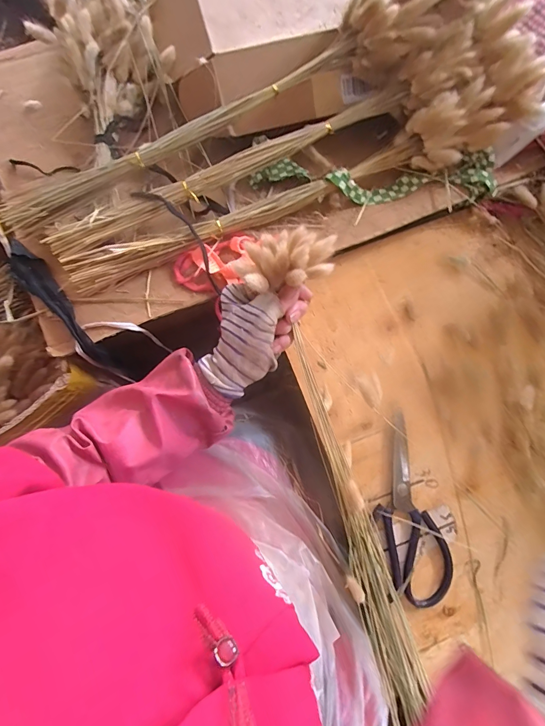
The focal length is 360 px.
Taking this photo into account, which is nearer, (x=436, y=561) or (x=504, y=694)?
(x=504, y=694)

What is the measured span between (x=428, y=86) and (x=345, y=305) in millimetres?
257

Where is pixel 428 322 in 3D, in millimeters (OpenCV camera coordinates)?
(196, -51, 453)

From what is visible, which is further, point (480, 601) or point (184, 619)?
point (480, 601)

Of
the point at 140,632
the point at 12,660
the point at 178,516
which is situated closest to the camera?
the point at 12,660

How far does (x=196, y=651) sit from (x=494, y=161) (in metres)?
0.572

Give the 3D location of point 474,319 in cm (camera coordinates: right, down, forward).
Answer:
(25.2, -5.5, 45.2)

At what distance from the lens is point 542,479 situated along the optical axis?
39.2cm

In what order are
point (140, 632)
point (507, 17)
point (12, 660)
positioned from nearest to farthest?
1. point (12, 660)
2. point (140, 632)
3. point (507, 17)

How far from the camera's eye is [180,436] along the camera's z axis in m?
0.349

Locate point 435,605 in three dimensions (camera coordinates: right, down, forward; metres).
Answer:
(0.173, 0.258, 0.385)

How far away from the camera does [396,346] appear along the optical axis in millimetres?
449

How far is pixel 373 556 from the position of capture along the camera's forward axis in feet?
1.188

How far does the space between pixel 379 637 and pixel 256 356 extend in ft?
0.993

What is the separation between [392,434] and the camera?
1.399 feet

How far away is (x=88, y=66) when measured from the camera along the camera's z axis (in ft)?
1.407

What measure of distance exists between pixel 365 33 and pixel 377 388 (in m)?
0.376

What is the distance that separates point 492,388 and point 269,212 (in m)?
0.336

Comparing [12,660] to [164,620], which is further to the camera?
[164,620]

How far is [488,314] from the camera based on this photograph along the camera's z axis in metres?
0.452

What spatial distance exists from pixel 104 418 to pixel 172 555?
0.189 meters

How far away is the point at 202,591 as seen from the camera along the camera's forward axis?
210 millimetres

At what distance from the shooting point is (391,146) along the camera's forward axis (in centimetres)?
43.6
